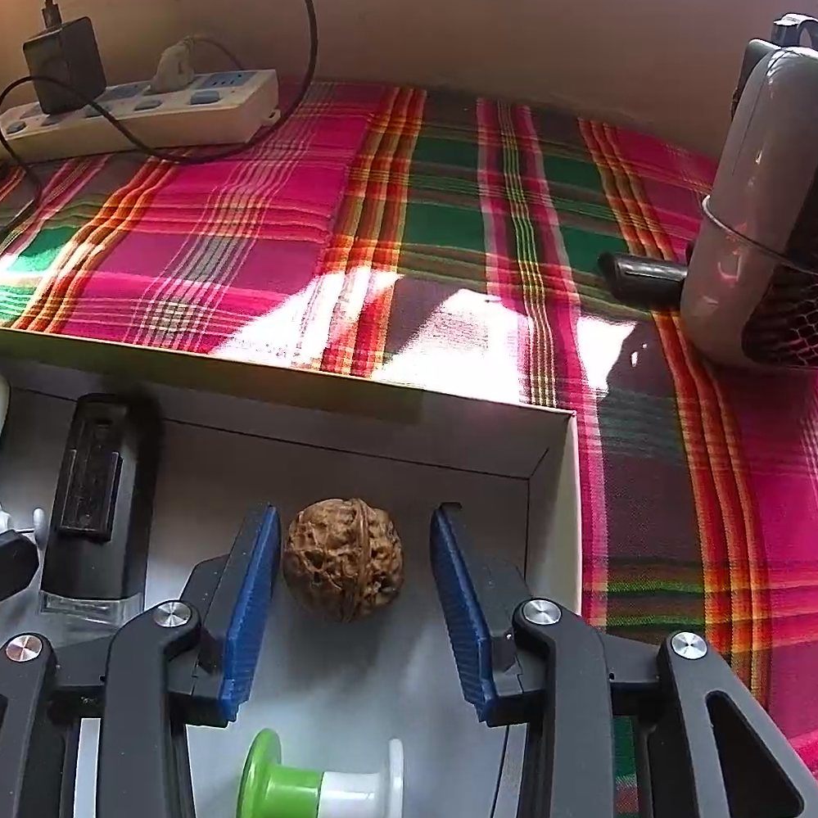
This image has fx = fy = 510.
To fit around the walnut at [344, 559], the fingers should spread 2.8 cm.
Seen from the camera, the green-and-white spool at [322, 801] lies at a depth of 7.3 cm.
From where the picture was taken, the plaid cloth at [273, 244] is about 20.9 cm away.
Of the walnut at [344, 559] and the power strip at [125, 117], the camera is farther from the power strip.
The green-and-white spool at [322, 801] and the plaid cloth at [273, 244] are 19.9 cm apart.
